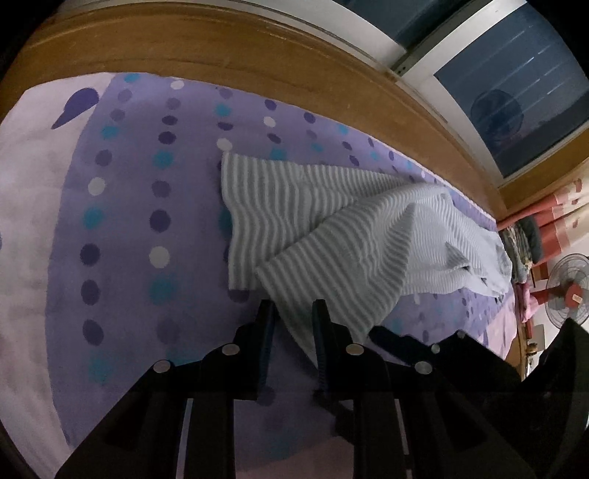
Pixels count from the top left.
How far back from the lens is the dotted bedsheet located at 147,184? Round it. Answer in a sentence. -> The estimated depth of the dotted bedsheet located at 147,184 from the camera is 11 centimeters.
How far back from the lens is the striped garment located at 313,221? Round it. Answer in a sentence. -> The estimated depth of the striped garment located at 313,221 from the camera is 15 centimeters.
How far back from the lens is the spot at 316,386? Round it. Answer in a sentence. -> The estimated depth of the spot at 316,386 from the camera is 12 centimeters.
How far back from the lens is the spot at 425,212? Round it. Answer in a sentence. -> The estimated depth of the spot at 425,212 from the camera is 24 centimeters.
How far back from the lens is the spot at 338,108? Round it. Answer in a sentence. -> The estimated depth of the spot at 338,108 from the camera is 21 centimeters.
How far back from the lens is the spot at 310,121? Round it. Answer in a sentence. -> The estimated depth of the spot at 310,121 from the camera is 20 centimeters.
